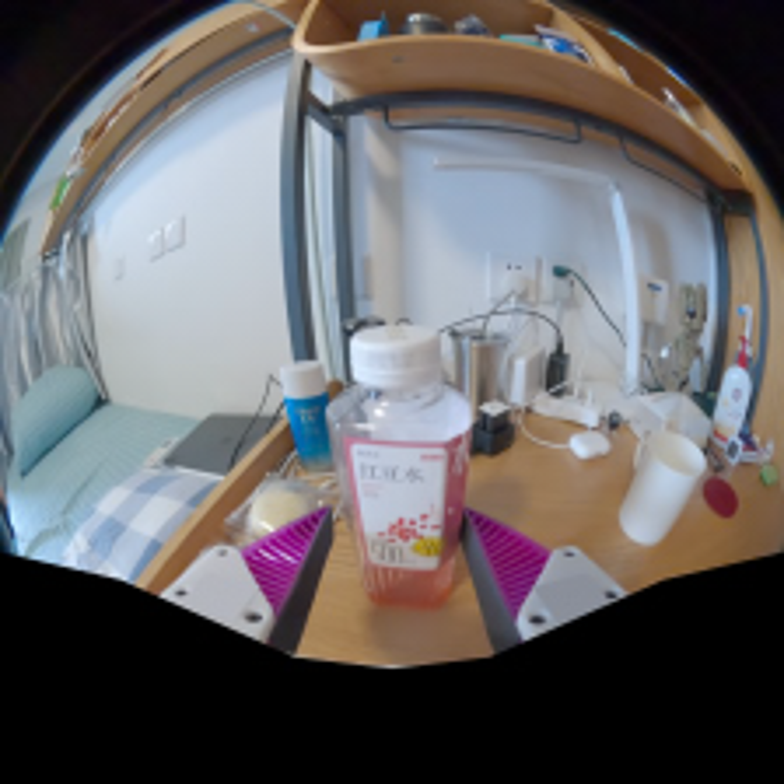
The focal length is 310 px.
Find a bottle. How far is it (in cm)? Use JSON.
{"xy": [400, 435], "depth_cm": 12.4}
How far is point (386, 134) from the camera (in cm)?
39.9
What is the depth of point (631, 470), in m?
0.29
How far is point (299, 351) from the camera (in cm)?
35.7
